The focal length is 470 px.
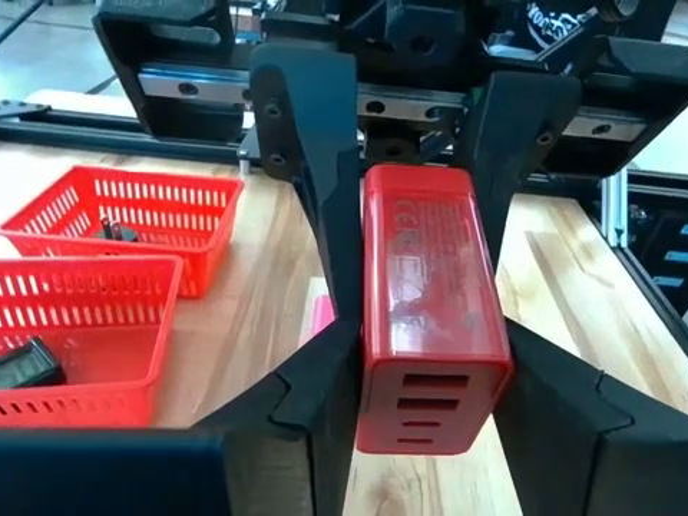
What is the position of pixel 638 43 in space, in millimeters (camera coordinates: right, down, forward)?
(92, -67, 139)

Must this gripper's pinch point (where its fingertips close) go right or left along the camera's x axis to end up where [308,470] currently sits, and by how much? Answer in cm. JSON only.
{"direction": "left", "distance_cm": 2.2}

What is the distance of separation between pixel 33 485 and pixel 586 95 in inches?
6.41

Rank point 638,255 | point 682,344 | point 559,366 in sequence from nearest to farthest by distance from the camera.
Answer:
1. point 559,366
2. point 682,344
3. point 638,255

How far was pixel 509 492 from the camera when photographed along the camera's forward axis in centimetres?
26.4

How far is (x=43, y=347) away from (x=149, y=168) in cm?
30.2

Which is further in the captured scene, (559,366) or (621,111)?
(621,111)

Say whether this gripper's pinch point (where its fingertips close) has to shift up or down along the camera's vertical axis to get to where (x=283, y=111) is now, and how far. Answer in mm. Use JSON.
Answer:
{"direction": "up", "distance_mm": 63}

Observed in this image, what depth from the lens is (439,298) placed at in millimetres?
93

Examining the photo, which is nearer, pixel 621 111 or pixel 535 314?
pixel 621 111

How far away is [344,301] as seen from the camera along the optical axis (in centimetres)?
12.3

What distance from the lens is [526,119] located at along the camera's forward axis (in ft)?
0.436

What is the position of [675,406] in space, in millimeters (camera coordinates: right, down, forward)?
(244, 109, 321)

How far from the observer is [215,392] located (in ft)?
1.024

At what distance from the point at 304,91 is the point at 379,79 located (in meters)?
0.033

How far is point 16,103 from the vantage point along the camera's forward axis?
2.062 feet

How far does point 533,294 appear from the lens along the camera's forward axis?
16.41 inches

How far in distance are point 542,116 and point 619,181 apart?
1.496ft

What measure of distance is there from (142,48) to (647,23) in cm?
53.7

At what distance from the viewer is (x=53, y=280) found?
1.064 ft

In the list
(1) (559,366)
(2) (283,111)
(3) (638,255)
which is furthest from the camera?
(3) (638,255)

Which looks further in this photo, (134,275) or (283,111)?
(134,275)

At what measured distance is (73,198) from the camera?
1.384 ft

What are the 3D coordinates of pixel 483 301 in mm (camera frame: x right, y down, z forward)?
(28, 9, 92)

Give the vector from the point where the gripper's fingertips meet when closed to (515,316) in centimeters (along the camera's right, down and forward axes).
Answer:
(13.0, 3.0, 28.2)

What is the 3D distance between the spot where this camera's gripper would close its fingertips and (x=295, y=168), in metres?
0.077

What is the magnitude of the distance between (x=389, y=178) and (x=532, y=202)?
0.504m
